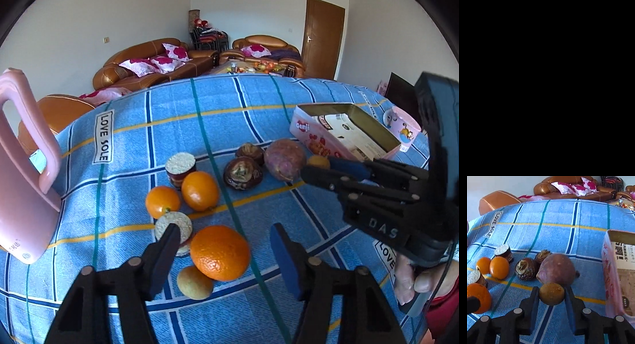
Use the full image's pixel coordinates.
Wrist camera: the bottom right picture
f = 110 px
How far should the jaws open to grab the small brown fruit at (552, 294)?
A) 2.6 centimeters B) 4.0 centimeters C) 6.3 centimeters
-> A) 2.6 centimeters
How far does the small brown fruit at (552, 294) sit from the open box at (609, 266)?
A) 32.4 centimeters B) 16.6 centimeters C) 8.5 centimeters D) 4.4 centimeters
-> C) 8.5 centimeters
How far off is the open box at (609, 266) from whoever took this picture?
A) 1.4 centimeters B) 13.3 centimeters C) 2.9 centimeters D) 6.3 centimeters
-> B) 13.3 centimeters
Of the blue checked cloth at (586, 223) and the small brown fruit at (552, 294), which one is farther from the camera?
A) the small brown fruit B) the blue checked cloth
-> B) the blue checked cloth
